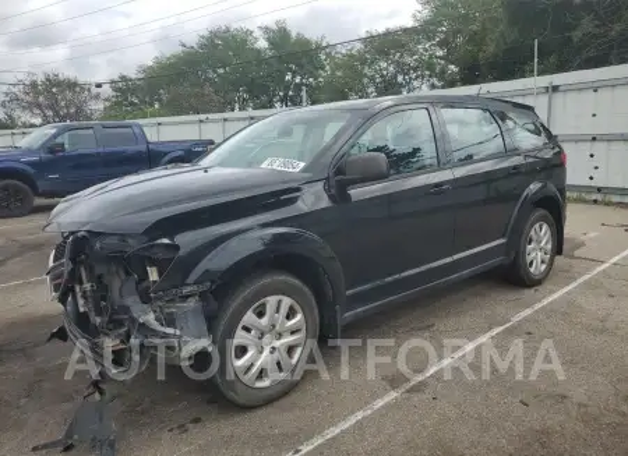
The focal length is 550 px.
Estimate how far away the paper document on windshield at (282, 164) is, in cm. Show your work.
Edge pixels: (263, 161), (303, 166)
Physical span ≈ 26.2 cm
Apparent span = √((303 - 263)² + (166 - 161)²) = 40 px
Depth = focal length × physical span / apparent span = 550 × 26.2 / 40 = 360.2 cm
